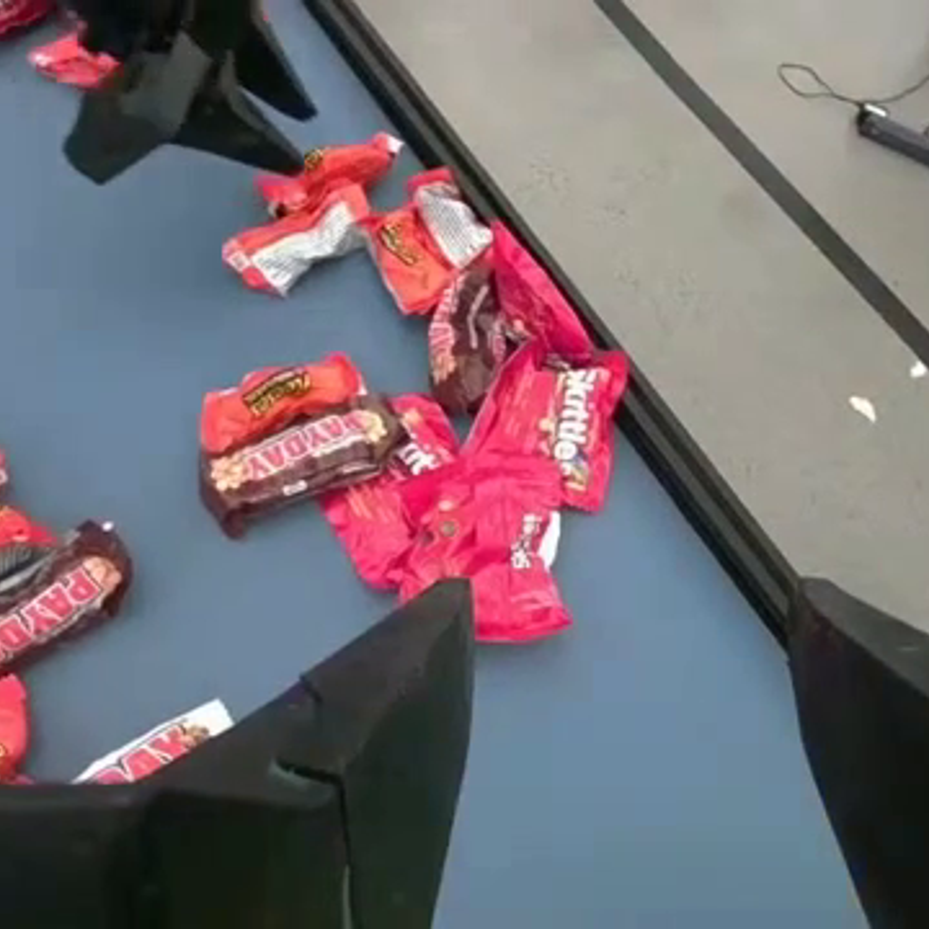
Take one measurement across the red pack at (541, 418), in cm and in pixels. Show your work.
Actual span: about 6.2 cm
Endpoints: (482, 407), (609, 432)
Apparent span = sqrt((609 - 482)^2 + (432 - 407)^2) = 129 px
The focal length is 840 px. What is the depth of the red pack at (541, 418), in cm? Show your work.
Depth = focal length * actual span / apparent span = 840 * 6.2 / 129 = 40.4 cm
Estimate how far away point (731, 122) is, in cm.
188.3
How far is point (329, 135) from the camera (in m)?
0.483
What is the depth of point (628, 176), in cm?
173.3
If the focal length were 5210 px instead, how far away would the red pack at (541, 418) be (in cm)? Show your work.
Depth = focal length * actual span / apparent span = 5210 * 6.2 / 129 = 250.4 cm
